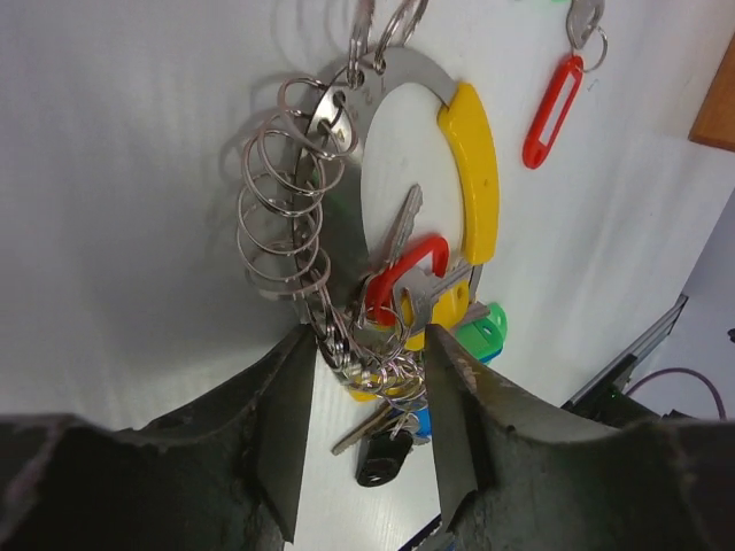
Relative to the camera, pixel column 466, row 406 sits at a depth of 80 mm.
Relative to the camera, pixel column 299, row 460 sits at a depth of 110 mm.
Relative to the camera, pixel column 170, row 148 sits at a depth of 96 mm.
Relative to the camera, pixel column 561, row 304 sits at a depth of 316 mm.
Relative to the camera, pixel column 542, row 302 sits at a depth of 288 mm.
